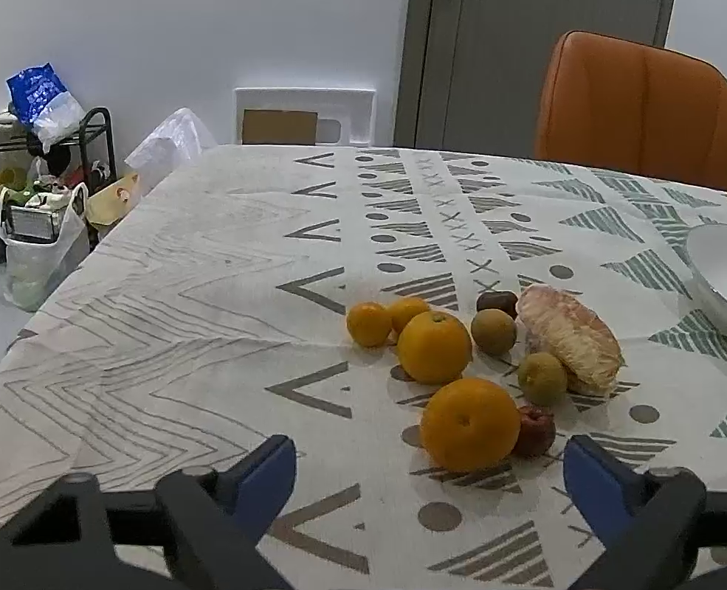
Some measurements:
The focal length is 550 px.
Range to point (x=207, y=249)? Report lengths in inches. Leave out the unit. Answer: 15.3
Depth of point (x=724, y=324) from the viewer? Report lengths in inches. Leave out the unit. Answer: 12.4
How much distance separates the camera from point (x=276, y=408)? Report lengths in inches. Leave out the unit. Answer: 10.3
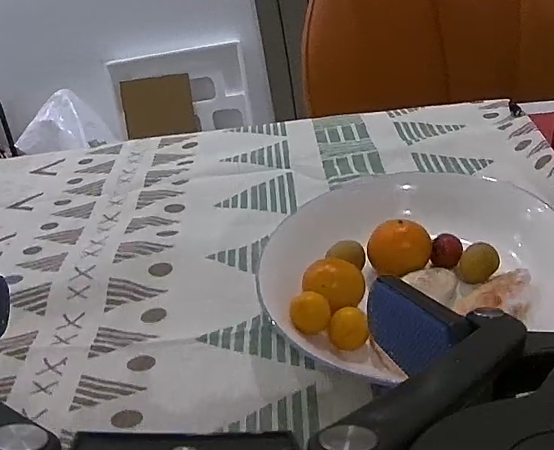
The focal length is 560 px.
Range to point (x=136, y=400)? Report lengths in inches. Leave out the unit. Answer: 12.5
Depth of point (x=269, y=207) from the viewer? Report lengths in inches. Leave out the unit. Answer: 18.8
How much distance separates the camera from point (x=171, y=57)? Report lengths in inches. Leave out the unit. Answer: 69.1
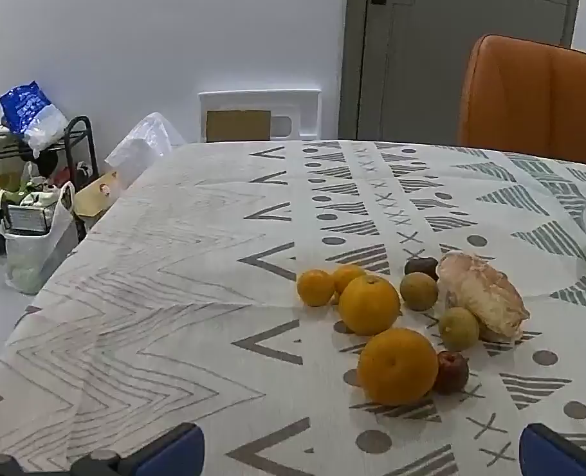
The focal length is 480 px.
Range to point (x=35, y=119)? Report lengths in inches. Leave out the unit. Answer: 64.1
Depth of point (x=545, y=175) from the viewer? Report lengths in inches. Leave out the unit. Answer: 21.4
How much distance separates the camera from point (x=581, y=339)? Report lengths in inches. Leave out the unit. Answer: 11.2
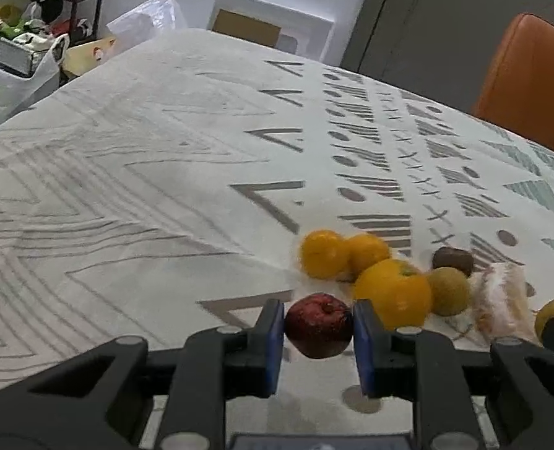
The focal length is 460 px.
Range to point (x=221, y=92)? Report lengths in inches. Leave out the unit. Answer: 14.8
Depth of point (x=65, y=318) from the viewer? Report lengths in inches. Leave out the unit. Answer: 6.8
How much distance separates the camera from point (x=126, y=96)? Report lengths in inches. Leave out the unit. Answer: 12.7
